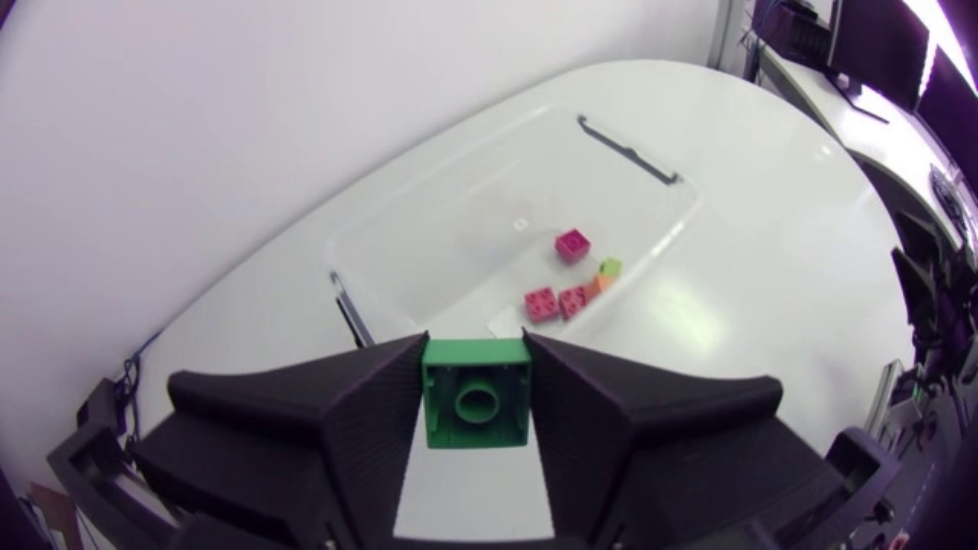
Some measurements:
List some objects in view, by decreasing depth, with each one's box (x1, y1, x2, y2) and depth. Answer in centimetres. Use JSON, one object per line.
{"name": "pink toy brick", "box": [555, 229, 590, 264], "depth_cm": 40.7}
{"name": "pink toy brick", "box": [524, 287, 559, 324], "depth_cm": 37.2}
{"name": "lime green toy brick", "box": [599, 258, 622, 278], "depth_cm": 36.6}
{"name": "clear plastic container", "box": [325, 107, 700, 341], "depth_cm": 36.5}
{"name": "pink toy brick", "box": [558, 286, 587, 321], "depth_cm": 35.1}
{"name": "lime green toy brick", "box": [422, 339, 530, 449], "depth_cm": 10.5}

